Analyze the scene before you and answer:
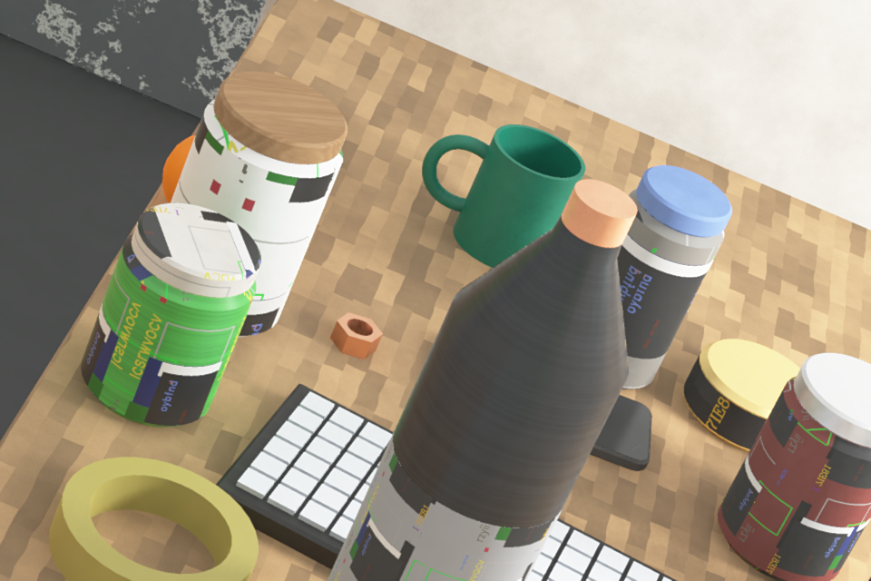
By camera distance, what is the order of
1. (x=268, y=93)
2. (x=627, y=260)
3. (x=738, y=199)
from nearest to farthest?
(x=268, y=93), (x=627, y=260), (x=738, y=199)

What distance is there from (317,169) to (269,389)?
0.133m

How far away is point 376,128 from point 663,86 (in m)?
0.257

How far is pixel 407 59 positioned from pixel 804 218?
1.066 feet

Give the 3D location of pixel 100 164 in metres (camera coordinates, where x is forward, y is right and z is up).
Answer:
(3.210, -0.427, 0.160)

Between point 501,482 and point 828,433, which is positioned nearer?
point 501,482

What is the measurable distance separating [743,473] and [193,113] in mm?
1995

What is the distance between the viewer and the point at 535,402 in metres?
1.125

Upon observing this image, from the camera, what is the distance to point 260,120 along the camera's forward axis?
143.1 cm

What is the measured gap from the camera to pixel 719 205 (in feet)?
5.130

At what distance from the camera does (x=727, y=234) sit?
1.849 metres

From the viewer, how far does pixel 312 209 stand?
4.791 feet

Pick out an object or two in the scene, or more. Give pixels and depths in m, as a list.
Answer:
- can [736, 388]: 1.595 m
- jar [171, 315]: 1.351 m

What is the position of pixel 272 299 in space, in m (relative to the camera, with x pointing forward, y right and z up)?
(1.489, -0.096, -0.005)

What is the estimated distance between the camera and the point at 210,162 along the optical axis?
56.76 inches

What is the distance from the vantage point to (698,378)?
1.612 metres

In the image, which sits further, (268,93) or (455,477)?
(268,93)

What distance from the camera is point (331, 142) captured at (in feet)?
4.727
